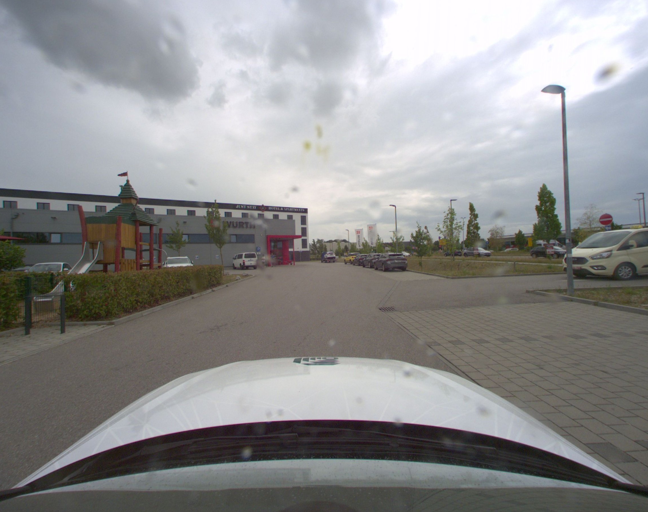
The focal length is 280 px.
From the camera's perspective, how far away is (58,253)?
26.6 m

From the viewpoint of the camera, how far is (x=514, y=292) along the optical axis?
30.1 feet

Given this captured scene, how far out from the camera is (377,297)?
9.48 metres

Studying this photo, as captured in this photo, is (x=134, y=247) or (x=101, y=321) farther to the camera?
(x=134, y=247)

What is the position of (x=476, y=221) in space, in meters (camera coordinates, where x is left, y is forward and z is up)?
(-19.16, 35.79, 4.34)

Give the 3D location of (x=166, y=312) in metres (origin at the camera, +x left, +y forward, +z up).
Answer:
(4.40, 7.46, -1.56)

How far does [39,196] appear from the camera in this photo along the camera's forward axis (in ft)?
153

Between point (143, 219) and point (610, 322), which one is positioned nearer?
point (610, 322)

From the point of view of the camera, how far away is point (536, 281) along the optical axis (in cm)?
1158

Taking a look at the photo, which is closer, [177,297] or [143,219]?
[177,297]

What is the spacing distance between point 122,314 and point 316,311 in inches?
199

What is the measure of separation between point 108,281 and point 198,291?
5.08 metres

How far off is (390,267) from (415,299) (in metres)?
13.1

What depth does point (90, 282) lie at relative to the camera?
21.0 feet

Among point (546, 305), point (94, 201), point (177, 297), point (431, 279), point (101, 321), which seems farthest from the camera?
point (94, 201)

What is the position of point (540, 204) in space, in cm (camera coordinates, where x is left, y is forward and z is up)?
(-1912, 2527, 451)

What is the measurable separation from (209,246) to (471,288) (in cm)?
3146

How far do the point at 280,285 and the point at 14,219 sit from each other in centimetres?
2997

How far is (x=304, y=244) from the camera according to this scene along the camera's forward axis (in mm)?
75991

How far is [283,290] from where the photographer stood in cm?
1167

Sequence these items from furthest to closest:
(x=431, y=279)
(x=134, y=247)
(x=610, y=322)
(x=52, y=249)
(x=52, y=249)
(x=431, y=279)
(x=134, y=247)
(x=610, y=322)

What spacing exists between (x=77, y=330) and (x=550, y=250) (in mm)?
31551

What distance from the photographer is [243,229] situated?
36934 millimetres
